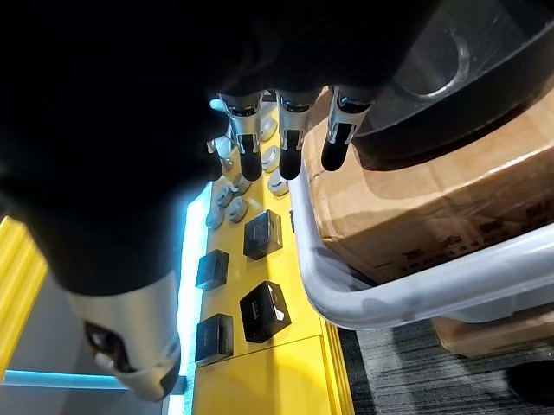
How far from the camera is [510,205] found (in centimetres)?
22.8

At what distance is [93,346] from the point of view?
77 millimetres

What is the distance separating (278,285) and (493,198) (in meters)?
0.45

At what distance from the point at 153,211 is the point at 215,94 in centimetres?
3.0

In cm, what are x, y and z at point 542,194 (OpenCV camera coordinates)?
(23.2, -2.1, 21.8)

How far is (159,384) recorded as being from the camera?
0.09 m

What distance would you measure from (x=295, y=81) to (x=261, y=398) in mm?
587

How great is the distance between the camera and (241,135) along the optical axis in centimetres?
13.3

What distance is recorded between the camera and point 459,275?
0.21 m

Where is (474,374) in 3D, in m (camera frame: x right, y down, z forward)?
(0.512, 0.390, 0.641)

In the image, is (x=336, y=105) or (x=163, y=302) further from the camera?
(x=336, y=105)

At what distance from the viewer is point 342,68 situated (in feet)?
0.21

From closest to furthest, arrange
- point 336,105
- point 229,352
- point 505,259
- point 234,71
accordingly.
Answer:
point 234,71, point 336,105, point 505,259, point 229,352

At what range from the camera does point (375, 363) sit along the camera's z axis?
75.4 centimetres

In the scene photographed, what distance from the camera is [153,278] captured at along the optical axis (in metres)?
0.07

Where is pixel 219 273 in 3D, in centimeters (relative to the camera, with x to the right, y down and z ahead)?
(-14.4, 16.1, 75.5)

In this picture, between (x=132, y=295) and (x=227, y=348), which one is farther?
(x=227, y=348)

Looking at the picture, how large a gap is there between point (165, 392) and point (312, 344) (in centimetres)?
49.3

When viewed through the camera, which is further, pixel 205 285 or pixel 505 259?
pixel 205 285

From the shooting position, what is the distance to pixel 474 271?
20.8cm

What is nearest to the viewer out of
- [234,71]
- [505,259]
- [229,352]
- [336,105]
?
[234,71]

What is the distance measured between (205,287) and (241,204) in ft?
0.89

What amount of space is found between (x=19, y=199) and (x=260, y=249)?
0.62 meters
